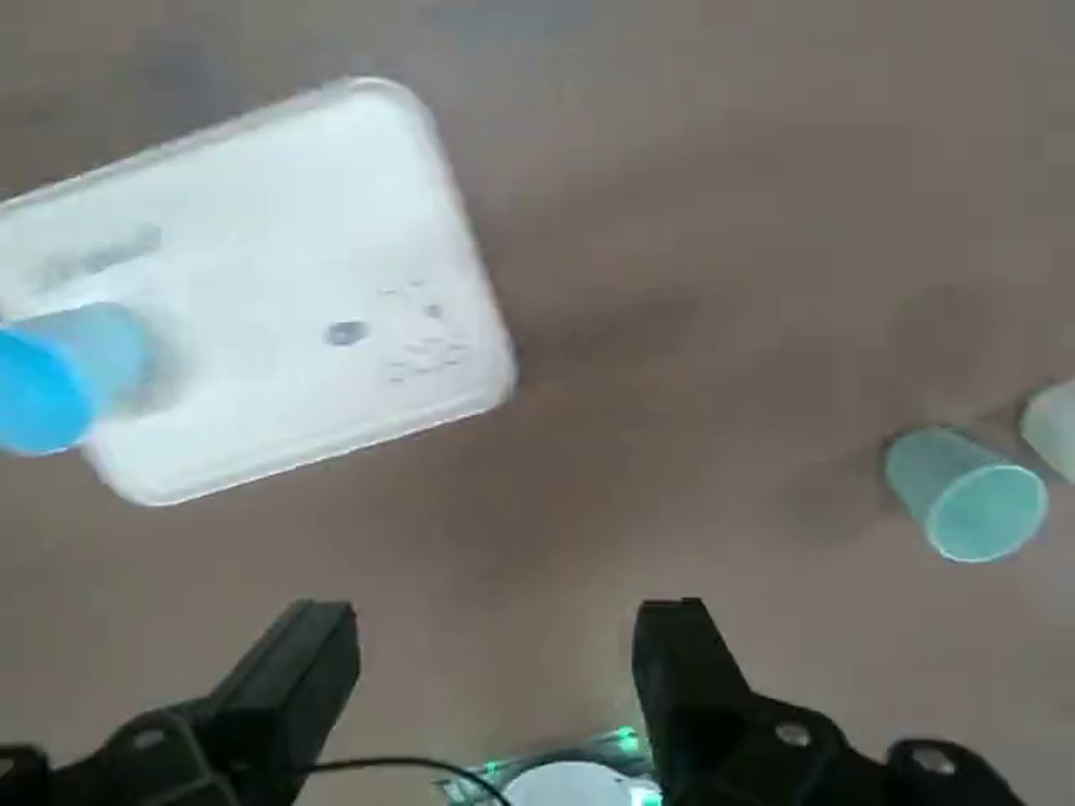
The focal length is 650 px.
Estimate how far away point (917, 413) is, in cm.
48.7
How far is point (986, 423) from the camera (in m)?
0.493
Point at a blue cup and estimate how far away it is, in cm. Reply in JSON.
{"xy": [73, 365], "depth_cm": 35.6}
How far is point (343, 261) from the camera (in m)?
0.419
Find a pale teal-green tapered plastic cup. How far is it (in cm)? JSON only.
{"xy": [976, 502], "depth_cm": 45.5}
